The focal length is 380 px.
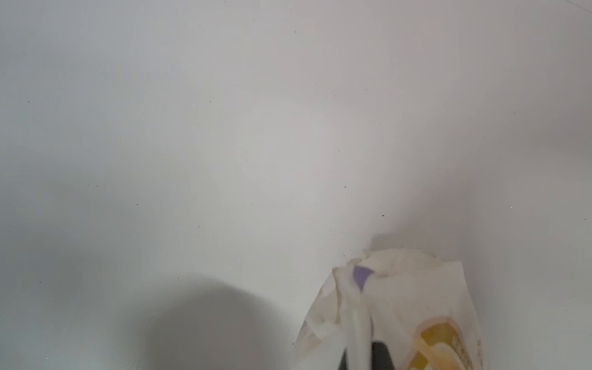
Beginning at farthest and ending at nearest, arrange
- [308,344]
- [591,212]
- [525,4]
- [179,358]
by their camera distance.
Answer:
1. [179,358]
2. [525,4]
3. [591,212]
4. [308,344]

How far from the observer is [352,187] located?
0.27 meters

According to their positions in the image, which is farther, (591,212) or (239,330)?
(239,330)

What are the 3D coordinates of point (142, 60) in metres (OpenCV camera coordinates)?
(-0.118, -0.095, 0.329)

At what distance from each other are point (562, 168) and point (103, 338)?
33.9cm

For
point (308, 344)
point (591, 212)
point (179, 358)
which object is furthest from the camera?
point (179, 358)

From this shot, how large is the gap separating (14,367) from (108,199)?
12.7 cm

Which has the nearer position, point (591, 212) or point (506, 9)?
point (591, 212)

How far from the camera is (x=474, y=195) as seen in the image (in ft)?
0.79

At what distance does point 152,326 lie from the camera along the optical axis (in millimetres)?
302

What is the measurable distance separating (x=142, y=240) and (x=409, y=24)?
0.25 m

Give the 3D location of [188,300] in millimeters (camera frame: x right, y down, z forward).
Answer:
(-71, 74, 295)

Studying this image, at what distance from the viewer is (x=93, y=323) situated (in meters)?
0.32

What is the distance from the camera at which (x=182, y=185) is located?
0.31 metres

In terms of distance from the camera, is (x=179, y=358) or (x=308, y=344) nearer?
(x=308, y=344)

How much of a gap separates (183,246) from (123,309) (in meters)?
0.06

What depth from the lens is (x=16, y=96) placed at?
0.36 meters

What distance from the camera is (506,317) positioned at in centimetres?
22.8

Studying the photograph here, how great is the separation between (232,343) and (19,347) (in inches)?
6.39

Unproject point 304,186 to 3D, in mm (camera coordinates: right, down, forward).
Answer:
(9, 0, 277)

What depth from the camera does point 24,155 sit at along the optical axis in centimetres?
35.2

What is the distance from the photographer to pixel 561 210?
0.729 feet

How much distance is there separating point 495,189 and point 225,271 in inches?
7.67
